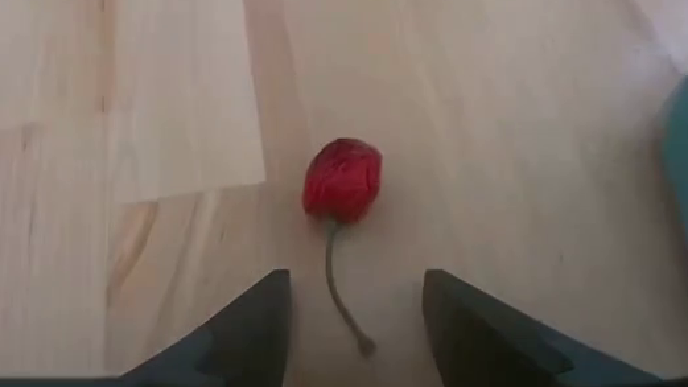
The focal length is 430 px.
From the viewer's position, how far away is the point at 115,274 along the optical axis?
4.33 inches

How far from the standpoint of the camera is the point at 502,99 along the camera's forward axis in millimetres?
137

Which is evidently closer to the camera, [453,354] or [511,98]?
[453,354]

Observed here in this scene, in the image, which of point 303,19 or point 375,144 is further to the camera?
point 303,19

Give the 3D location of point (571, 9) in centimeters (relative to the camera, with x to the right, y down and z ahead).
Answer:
(7.9, -6.4, 15.4)

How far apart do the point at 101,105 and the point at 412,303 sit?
113 millimetres

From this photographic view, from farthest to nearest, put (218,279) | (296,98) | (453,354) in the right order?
(296,98)
(218,279)
(453,354)

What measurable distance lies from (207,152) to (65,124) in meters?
0.05

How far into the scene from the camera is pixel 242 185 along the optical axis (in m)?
0.12

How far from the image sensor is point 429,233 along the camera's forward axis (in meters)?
0.12

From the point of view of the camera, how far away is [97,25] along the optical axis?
0.487 ft

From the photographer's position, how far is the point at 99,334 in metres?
0.10

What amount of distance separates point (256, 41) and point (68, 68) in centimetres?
6.4

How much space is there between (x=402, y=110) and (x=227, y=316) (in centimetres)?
8.5

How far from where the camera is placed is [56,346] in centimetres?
10.2

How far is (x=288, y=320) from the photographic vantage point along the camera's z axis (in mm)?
97

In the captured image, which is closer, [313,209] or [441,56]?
[313,209]

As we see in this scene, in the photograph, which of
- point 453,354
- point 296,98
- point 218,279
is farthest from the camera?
point 296,98

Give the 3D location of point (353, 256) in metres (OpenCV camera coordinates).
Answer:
(0.002, 0.017, 0.113)

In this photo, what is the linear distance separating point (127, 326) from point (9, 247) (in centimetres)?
4.3

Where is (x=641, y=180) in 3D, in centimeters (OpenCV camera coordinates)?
(8.5, -0.4, 12.6)

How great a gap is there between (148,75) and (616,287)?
0.15 metres

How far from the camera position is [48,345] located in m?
0.10
